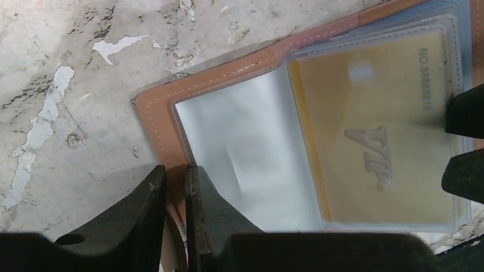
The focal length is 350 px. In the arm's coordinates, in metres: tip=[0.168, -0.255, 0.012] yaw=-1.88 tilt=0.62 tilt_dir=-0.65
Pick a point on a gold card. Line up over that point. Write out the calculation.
Gold card: pixel (368, 88)
Spot straight below the gripper: (174, 168)
Error right in the picture ≈ 0.078 m
Error up in the picture ≈ 0.035 m
Picture right, in the arm's axes = (cos(yaw), sin(yaw)) = (cos(-1.88), sin(-1.88)) = (-0.304, -0.953)
Picture up, in the arm's axes = (-sin(yaw), cos(yaw)) = (0.953, -0.304)
Move = error right × picture right + error up × picture up = 0.078 × (-0.304, -0.953) + 0.035 × (0.953, -0.304) = (0.010, -0.085) m
Goal = tip + move = (0.168, -0.255) + (0.010, -0.085) = (0.178, -0.340) m
Distance to move = √(0.010² + (-0.085)²) = 0.086 m
Lined up before the move (within 0.02 m)? 0.086 ≥ 0.02, so no
